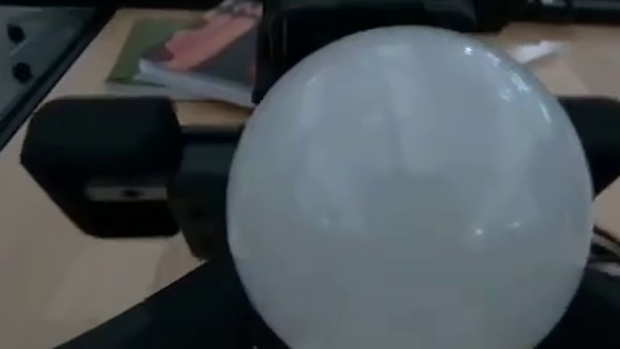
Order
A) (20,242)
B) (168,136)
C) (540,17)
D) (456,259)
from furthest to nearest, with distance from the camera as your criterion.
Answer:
(540,17), (20,242), (168,136), (456,259)

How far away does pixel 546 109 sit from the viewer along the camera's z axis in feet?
0.231

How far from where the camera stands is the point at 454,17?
113mm

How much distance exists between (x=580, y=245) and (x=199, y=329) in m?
0.055

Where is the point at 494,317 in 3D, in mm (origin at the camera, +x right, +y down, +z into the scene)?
(25, 19, 65)

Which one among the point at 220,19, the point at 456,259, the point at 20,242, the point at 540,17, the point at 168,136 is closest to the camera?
the point at 456,259

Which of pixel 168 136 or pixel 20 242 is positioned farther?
pixel 20 242

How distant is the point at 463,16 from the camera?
11.3 cm

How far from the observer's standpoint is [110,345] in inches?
2.50

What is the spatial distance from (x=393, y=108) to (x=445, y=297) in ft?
0.086

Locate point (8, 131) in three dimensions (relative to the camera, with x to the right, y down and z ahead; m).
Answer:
(-0.193, -0.028, 0.332)

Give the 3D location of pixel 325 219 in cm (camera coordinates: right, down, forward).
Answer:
(0.2, 0.6, 6.6)

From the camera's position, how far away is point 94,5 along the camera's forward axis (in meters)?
0.493

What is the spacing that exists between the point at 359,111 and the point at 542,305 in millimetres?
37

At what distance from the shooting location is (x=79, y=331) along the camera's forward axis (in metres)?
0.219

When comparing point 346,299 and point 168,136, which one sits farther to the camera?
point 168,136

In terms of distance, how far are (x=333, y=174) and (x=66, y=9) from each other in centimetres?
51.4

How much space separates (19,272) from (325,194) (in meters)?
0.228

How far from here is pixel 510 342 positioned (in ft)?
0.221

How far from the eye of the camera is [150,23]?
44.0cm

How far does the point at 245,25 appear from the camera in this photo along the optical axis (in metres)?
0.420

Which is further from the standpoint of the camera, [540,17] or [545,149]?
[540,17]

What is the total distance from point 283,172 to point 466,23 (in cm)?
7.0
